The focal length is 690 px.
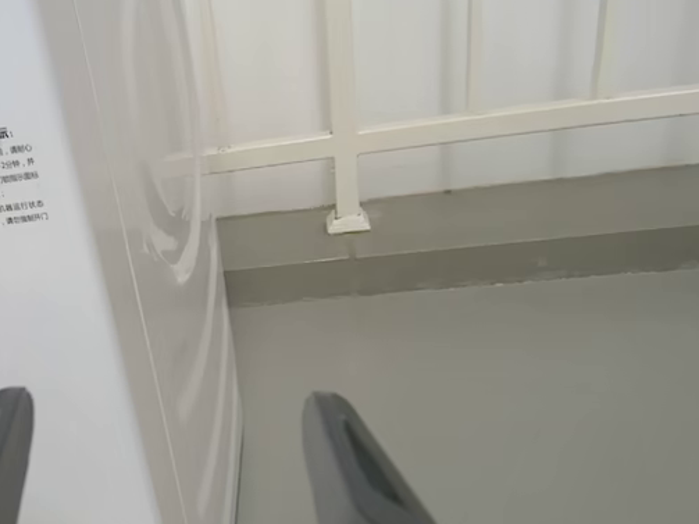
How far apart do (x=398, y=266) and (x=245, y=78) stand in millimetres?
368

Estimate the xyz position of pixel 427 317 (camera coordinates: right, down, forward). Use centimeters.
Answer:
(10.9, 8.3, 106.7)

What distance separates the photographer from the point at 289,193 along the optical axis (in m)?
1.185

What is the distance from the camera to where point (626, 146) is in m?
1.246

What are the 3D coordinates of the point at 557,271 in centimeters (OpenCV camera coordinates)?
(29.6, 1.7, 112.6)

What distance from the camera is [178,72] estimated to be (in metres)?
0.529

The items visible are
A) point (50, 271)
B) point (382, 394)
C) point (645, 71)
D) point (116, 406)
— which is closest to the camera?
point (50, 271)

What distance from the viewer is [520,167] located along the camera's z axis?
124.3 cm

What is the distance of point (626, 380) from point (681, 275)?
0.279 metres

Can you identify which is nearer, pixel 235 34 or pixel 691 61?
pixel 235 34

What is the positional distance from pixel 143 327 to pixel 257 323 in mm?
700

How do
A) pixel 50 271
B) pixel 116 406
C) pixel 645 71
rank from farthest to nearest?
pixel 645 71 → pixel 116 406 → pixel 50 271

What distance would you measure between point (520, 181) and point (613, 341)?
366 millimetres

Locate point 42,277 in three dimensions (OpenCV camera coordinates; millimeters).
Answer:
(-146, 7, 310)

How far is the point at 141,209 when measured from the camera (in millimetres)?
387

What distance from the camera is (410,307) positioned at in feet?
3.584

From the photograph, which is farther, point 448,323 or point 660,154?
point 660,154

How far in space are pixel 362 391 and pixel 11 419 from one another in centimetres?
84.3

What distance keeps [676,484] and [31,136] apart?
2.324 feet

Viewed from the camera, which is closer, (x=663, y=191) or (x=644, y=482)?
(x=644, y=482)

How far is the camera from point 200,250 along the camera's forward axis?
0.594 m

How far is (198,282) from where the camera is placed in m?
0.569

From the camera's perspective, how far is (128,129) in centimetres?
37.4
